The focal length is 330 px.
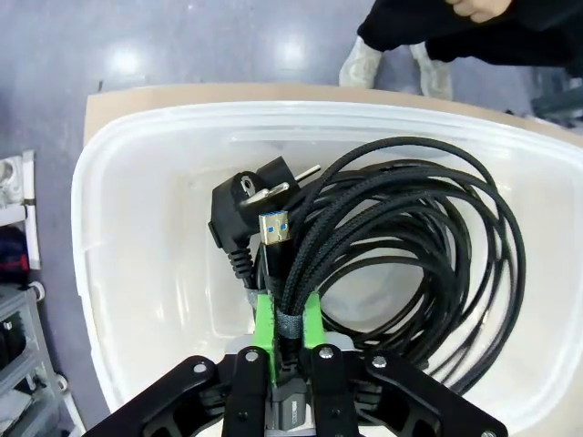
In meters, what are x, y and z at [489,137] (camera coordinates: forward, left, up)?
(0.147, -0.104, 0.045)

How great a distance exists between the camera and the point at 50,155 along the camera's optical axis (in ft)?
3.548

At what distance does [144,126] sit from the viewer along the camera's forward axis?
135 millimetres

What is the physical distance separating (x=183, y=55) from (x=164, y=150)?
3.551ft

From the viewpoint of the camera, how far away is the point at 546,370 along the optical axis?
0.622 feet

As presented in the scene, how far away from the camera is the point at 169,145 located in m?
0.165

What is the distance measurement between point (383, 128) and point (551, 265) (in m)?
0.189

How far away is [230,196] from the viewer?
7.06 inches

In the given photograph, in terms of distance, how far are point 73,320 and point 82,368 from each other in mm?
265

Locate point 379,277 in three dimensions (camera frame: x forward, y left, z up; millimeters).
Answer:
(257, -71, -43)

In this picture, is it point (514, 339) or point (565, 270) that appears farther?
point (514, 339)

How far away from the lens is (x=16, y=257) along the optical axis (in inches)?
41.85

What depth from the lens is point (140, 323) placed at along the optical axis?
190 millimetres

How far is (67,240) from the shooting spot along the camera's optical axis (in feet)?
3.742

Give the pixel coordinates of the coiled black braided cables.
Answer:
(410, 246)

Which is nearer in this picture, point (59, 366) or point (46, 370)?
point (46, 370)

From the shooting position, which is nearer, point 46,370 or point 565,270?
point 565,270

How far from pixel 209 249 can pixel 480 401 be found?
9.91 inches
